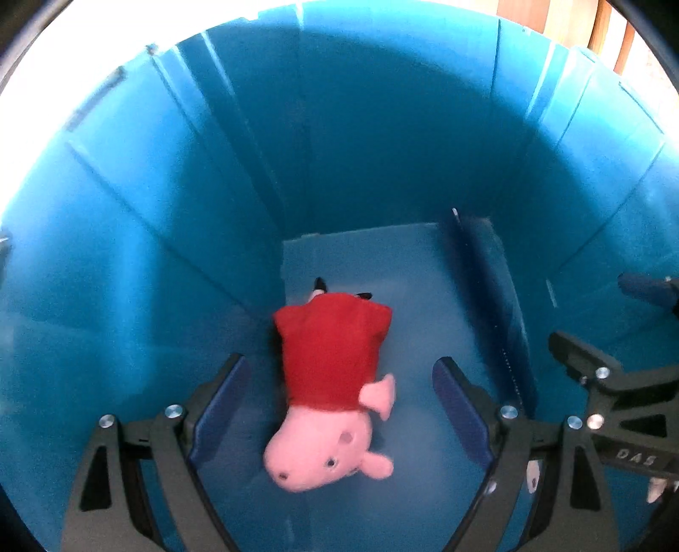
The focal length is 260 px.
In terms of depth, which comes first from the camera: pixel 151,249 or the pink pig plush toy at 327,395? pixel 151,249
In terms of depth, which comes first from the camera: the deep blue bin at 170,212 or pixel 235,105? the deep blue bin at 170,212
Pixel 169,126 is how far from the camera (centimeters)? 12.3 centimeters
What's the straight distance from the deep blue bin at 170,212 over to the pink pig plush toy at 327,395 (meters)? 0.185 meters
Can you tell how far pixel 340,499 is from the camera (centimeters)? 22.7 centimeters
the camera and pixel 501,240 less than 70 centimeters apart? yep
